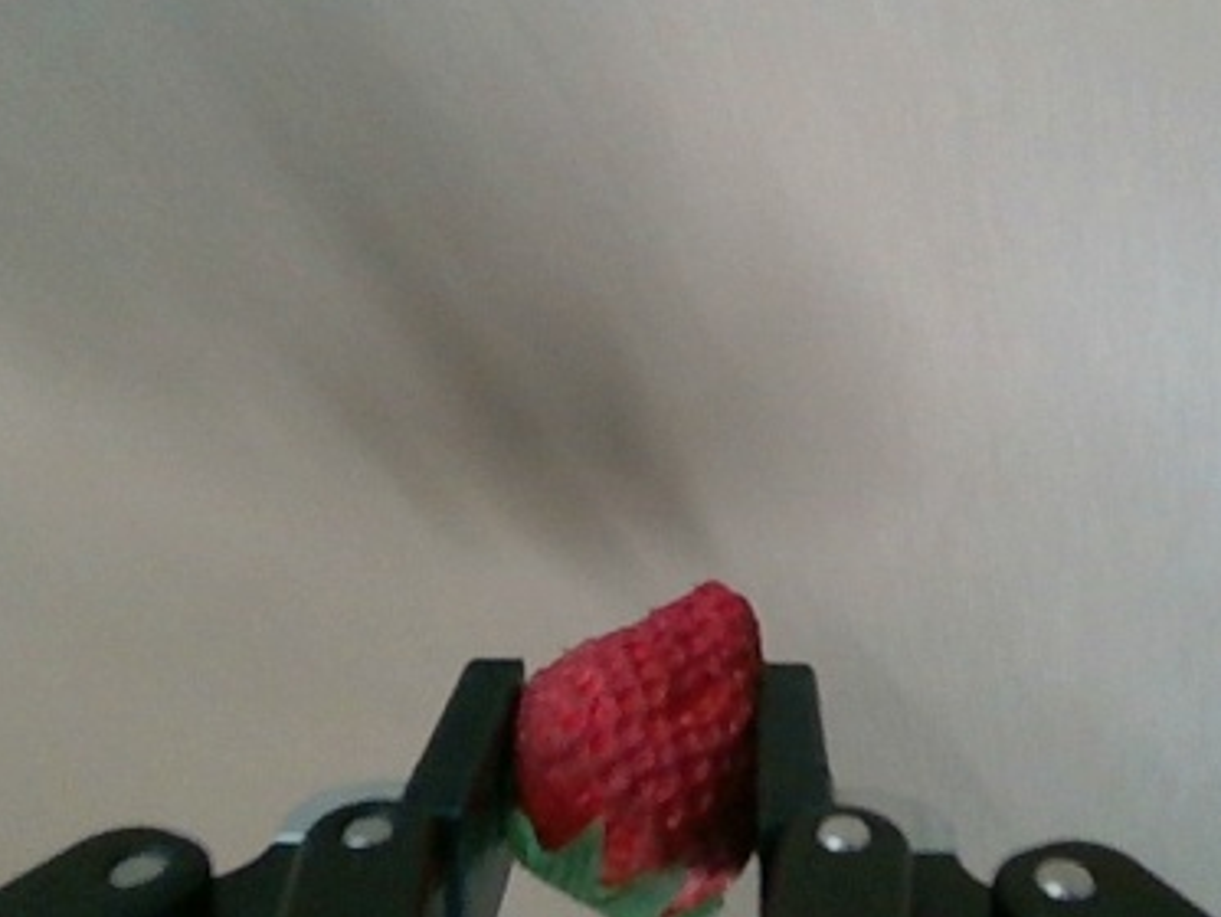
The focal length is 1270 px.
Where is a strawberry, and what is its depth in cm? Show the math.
Position in the image: (636, 725)
Edge pixels: (514, 752), (753, 762)
Size in the image = sqrt((753 - 514)^2 + (762 - 752)^2) = 239 px
Actual size ≈ 2.6 cm
Depth = focal length * actual size / size in the image = 1270 * 2.6 / 239 = 13.8 cm
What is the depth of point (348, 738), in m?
0.218
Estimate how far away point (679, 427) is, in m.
0.202
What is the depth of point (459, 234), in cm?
20.0
